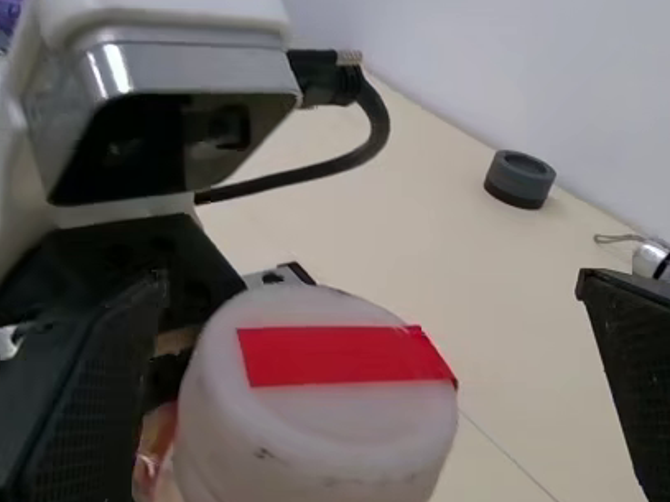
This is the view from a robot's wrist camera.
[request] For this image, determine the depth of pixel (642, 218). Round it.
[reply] 68 centimeters
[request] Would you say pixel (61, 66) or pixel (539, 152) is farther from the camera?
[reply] pixel (539, 152)
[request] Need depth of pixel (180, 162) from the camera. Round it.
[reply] 14 centimeters
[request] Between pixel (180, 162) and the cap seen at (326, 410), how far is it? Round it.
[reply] 7 centimeters
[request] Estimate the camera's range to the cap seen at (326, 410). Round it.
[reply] 10 centimeters
